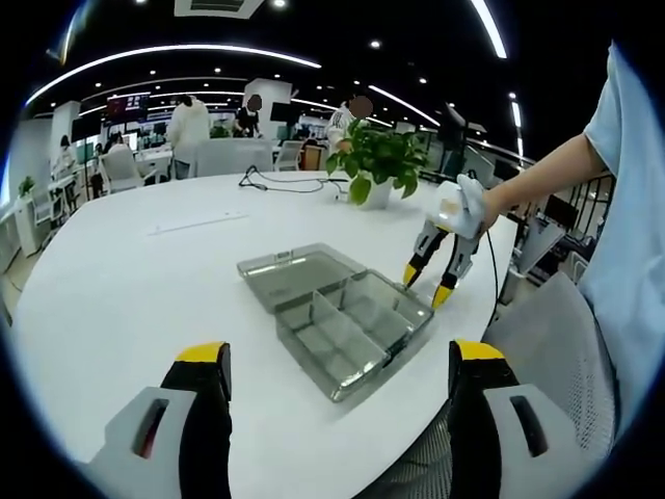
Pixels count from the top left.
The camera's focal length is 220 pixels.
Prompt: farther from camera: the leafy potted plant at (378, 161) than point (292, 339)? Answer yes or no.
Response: Yes

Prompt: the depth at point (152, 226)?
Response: 414 mm

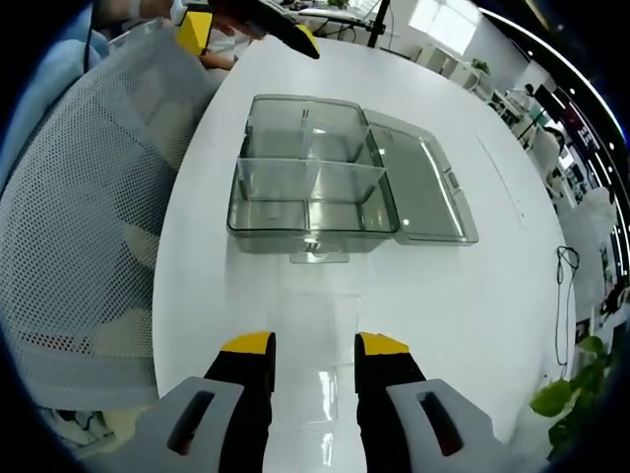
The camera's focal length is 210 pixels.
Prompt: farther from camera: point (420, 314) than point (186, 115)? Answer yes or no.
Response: No

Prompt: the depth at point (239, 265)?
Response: 159 mm

